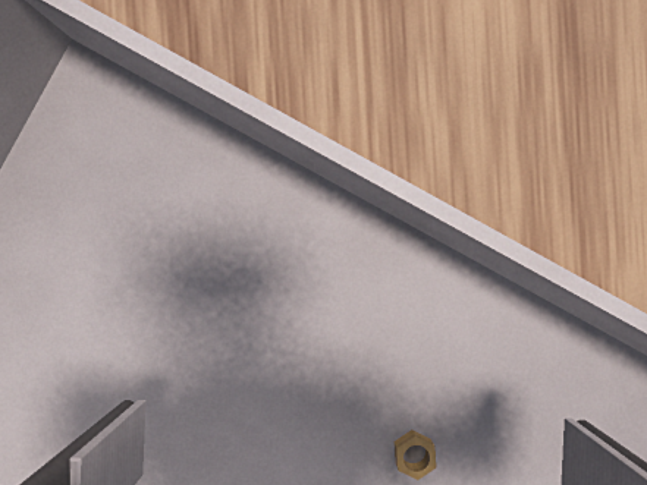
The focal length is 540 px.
Question: What's the camera's distance to the spot at pixel [355, 78]?
Answer: Roughly 188 millimetres from the viewpoint.

Question: I need to know: is the tray seen at [257, 299] over 100 millimetres from the camera? Answer yes or no.
Answer: Yes

Question: Distance from the tray seen at [257, 299] to the spot at pixel [270, 41]?
Answer: Best guess: 90 millimetres.

Question: Distance of the nut seen at [420, 466] relative to the spot at pixel [292, 239]?
Answer: About 88 millimetres.

